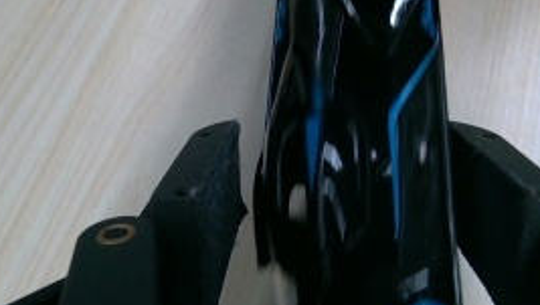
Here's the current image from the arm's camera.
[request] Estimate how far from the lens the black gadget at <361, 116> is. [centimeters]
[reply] About 7 cm.
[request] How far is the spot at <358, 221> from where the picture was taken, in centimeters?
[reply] It's roughly 7 cm from the lens.
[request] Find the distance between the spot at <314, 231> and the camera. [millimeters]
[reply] Depth: 74 mm.
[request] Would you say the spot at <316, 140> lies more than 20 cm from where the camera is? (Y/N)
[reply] N
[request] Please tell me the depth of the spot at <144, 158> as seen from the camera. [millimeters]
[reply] Depth: 146 mm.
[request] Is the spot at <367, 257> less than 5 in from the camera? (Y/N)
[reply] Y
